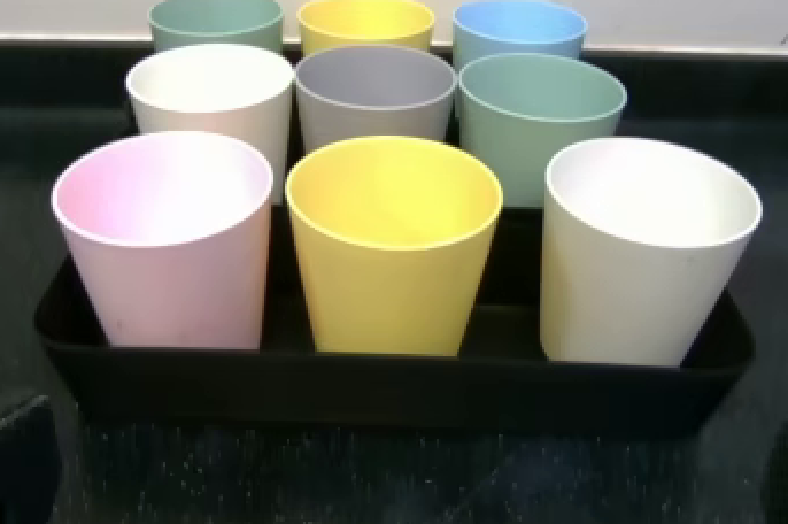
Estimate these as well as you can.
If the pink cup seen at x=161, y=198 were pushed straight away from the yellow cup seen at x=391, y=196, which way would it move from the camera's view, right or left?
[A] left
[B] right
A
If something is placed just right of the yellow cup seen at x=391, y=196 in the picture, is it on the side of the yellow cup seen at x=391, y=196 that faces the pink cup seen at x=161, y=198?
[A] no
[B] yes
A
